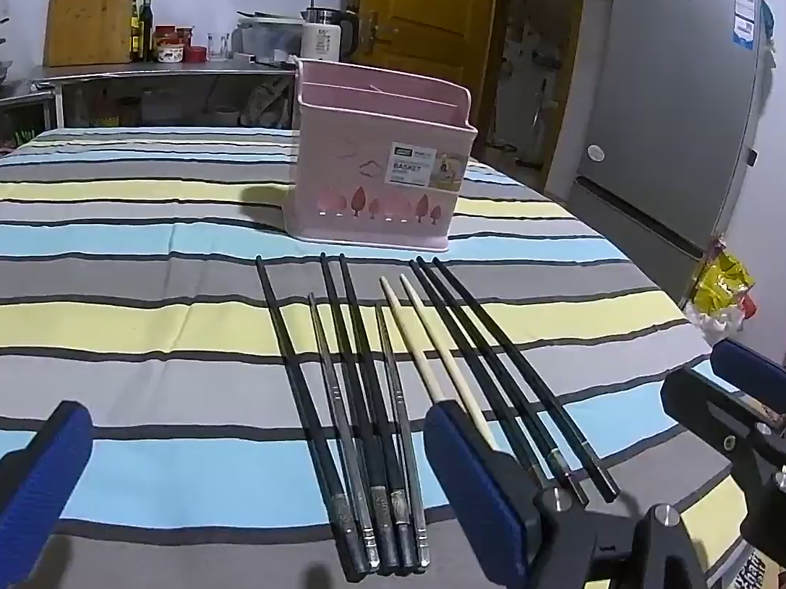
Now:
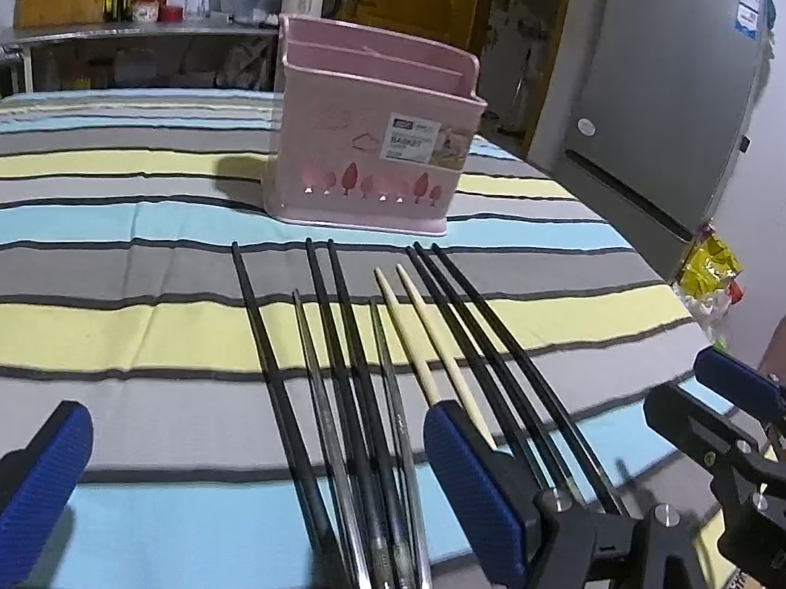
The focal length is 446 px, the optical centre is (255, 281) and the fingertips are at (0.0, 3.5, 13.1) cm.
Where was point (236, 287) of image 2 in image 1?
[259, 291]
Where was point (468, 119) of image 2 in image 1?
[462, 145]
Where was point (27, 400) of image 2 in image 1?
[82, 375]
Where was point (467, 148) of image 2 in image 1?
[463, 172]
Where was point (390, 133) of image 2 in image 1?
[393, 160]
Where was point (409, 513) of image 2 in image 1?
[405, 469]
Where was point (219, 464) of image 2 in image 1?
[244, 424]
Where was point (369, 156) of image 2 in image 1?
[374, 181]
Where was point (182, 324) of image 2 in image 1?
[214, 319]
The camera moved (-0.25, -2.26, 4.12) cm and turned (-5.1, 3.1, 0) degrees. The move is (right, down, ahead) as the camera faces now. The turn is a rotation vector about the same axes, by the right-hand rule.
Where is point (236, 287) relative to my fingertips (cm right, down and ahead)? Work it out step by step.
In image 1: (259, 291)
Lens distortion: small
Without the rotation = (259, 291) rotated by (5.1, -3.1, 0) degrees = (235, 251)
Shift in y = 251 − 287 = -36 px
Pixels from centre = 251 − 281 = -30 px
Depth = (focal length × move down − pixels from centre × move ahead) / shift = (446 × (-2.26) − (-30) × 4.12) / (-36) = (-1007.96 − (-123.6)) / (-36) = -884.36 / (-36) = 24.6 cm
Right of the camera = (x − centre x) × depth / focal length = (236 − 255) × 24.6 / 446 = -1.0 cm
Down from the camera = (y − centre y) × depth / focal length = (287 − 281) × 24.6 / 446 = 0.3 cm
From the fingertips = (right, down, depth) − fingertips = (-1.0, 0.3, 24.6) − (0.0, 3.5, 13.1) = (-1.0, -3.2, 11.5) cm
Between the fingers? no
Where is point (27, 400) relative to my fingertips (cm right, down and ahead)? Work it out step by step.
In image 1: (82, 375)
Lens distortion: too large to triangulate
Depth ≈ 17.2 cm
Right of the camera ≈ -10.0 cm
Down from the camera ≈ 5.2 cm
From the fingertips = (right, down, depth) − fingertips = (-10.0, 5.2, 17.2) − (0.0, 3.5, 13.1) = (-10.0, 1.7, 4.1) cm
Between the fingers? no
